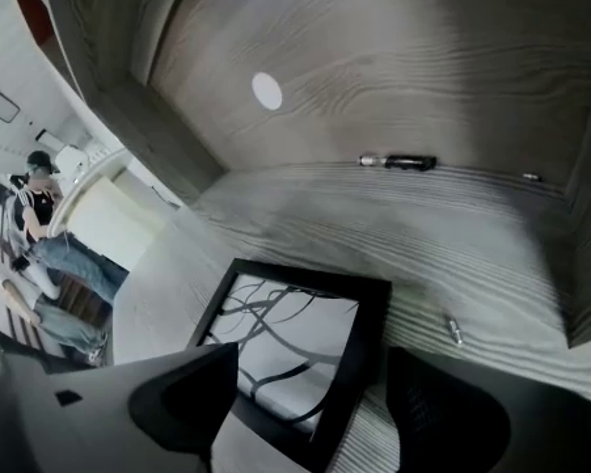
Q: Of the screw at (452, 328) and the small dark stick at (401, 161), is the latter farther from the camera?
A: Yep
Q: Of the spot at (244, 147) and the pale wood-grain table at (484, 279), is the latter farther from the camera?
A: Nope
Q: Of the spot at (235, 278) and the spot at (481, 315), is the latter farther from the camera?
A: Nope
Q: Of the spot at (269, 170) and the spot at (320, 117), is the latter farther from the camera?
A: Nope
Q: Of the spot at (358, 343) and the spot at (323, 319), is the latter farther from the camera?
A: Yep
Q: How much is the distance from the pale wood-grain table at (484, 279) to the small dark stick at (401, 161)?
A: Roughly 13.5 cm
